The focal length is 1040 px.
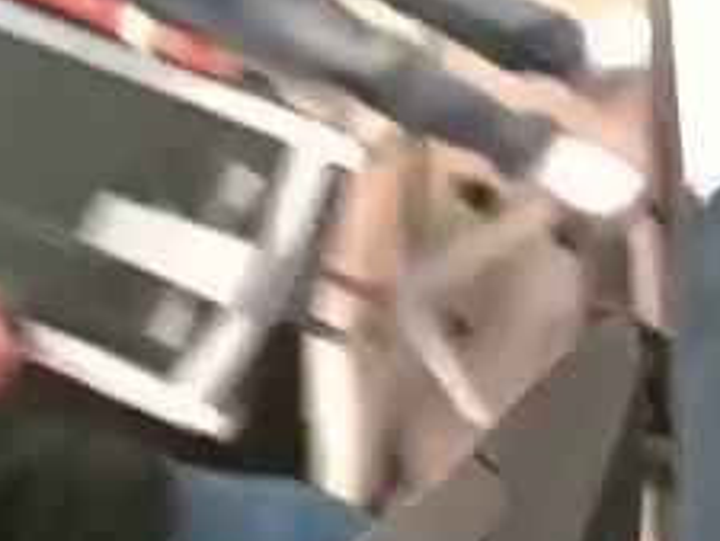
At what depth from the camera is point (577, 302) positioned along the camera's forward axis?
1.83m

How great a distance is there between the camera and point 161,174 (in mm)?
1663

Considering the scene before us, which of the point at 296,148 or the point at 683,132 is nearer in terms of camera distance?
the point at 683,132

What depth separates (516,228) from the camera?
2030 mm

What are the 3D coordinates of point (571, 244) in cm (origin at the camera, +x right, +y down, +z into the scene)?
(39.3, -4.7, 190.9)

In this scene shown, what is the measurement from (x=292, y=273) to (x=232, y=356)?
6.40 inches

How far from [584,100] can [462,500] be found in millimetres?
2095

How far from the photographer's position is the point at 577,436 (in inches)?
2.98

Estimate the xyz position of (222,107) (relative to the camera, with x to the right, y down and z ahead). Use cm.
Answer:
(-20.0, -25.0, 165.2)

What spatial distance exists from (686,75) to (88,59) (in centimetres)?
133.1

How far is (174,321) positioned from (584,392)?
1.67 meters

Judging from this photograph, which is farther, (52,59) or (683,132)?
(52,59)

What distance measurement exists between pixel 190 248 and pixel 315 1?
44.7 cm

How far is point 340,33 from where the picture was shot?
5.805 ft

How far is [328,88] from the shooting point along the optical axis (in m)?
1.80

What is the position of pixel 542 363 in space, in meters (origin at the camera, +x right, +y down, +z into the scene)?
(0.330, 0.169, 1.868)

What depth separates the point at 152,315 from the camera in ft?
5.65

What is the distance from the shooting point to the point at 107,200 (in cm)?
166.0

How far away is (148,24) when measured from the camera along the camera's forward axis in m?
1.73

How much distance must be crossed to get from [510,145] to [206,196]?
565 millimetres
